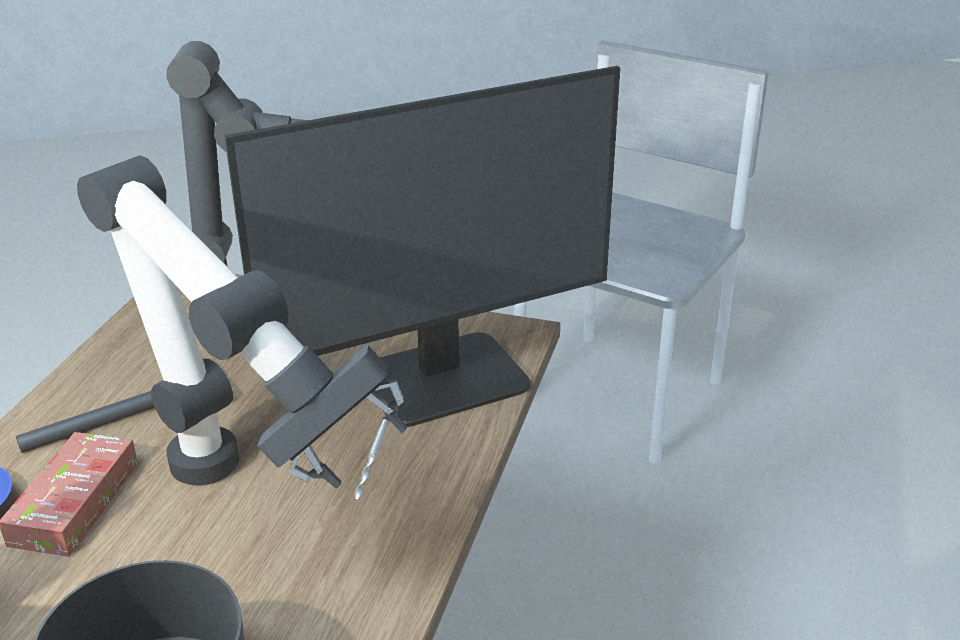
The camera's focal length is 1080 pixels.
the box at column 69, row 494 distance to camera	4.4 feet
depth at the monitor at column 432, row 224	4.8 feet
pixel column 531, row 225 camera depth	5.0 feet
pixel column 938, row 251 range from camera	11.4 feet
